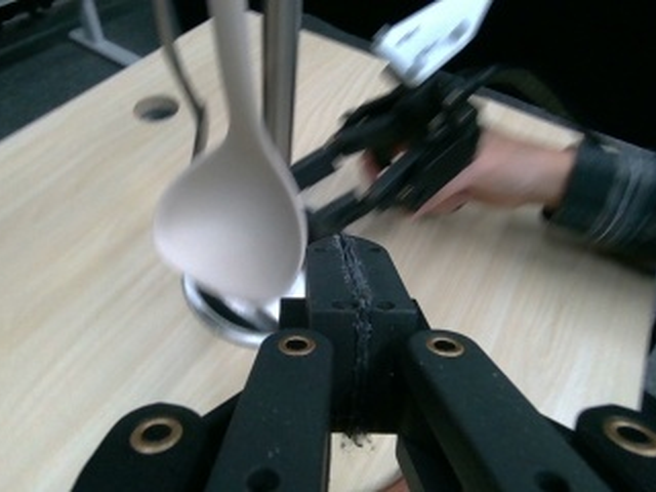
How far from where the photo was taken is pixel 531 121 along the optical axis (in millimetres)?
536

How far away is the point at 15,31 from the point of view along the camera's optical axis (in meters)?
1.73

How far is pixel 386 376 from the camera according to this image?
8.1 centimetres

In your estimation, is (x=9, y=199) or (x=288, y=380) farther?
(x=9, y=199)

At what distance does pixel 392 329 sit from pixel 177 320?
28.7cm

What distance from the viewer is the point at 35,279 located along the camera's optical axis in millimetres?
341

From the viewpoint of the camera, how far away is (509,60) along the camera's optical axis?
1347mm

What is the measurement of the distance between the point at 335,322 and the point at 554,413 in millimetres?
310

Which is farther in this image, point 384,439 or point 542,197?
point 542,197

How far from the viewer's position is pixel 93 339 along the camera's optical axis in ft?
1.04

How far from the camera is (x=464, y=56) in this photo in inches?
55.42

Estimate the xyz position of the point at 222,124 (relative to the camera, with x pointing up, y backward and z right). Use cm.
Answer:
(13.3, -48.0, -11.6)

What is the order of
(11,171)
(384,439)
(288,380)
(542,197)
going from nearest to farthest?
(288,380) → (384,439) → (542,197) → (11,171)

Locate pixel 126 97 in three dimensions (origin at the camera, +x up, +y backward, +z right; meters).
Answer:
(0.169, -0.492, -0.230)

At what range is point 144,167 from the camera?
1.404 feet

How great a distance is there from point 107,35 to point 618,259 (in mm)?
1990

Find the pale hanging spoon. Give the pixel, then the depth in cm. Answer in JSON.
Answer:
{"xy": [228, 220], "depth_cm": 23.5}

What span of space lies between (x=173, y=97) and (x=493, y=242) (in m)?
0.38
